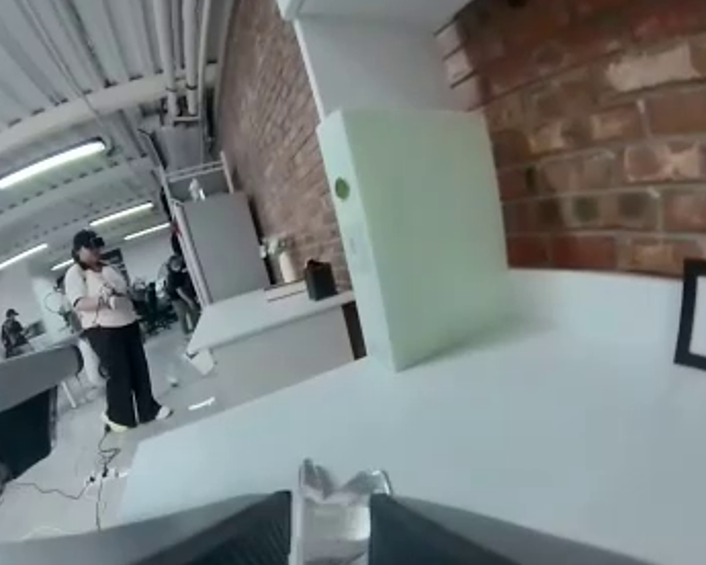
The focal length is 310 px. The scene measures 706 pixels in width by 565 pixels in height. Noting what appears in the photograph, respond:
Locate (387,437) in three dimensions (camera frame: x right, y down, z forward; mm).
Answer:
(34, 142, 262)

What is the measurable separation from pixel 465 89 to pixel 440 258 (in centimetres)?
37.1

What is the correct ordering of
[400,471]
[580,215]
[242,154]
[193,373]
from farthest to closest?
[193,373] > [242,154] > [580,215] > [400,471]

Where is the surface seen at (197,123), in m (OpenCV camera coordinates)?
(-1.570, -1.714, 2.916)

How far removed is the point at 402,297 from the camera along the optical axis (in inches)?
14.83

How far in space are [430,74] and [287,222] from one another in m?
1.376

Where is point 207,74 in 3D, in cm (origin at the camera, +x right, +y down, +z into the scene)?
(-125.4, -193.6, 245.2)

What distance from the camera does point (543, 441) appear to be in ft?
0.693

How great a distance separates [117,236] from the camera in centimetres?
369.5

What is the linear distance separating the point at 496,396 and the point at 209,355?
2.733ft

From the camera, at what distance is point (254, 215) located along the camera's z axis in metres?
2.468

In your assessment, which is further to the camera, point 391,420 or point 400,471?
point 391,420

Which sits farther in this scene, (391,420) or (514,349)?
(514,349)

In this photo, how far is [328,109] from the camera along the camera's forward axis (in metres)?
0.397

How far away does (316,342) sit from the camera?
1008mm

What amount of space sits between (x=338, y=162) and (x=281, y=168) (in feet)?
4.508

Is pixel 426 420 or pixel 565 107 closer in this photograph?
pixel 426 420

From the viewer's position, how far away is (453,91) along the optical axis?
1.840 feet

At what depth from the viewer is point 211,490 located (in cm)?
22.1

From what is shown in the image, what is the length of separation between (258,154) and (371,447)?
6.582 ft

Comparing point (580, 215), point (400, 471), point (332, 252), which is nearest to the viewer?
point (400, 471)

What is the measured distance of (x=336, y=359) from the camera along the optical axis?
1042 mm

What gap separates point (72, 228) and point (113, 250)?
0.807 m
